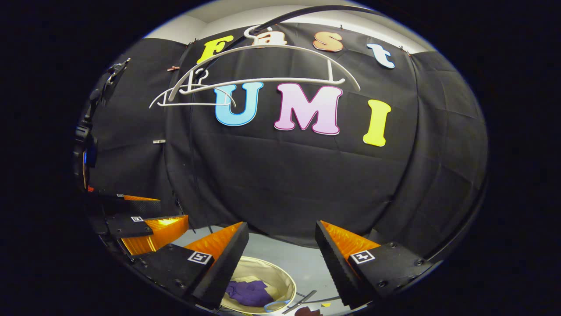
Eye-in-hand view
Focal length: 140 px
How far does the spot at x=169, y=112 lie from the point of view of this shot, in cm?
65.8cm

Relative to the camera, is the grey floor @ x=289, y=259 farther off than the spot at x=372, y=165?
yes

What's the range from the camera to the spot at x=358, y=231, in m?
0.801m

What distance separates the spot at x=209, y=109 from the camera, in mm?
685mm

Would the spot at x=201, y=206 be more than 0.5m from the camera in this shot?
yes

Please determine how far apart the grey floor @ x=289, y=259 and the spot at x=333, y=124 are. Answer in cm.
103.1cm

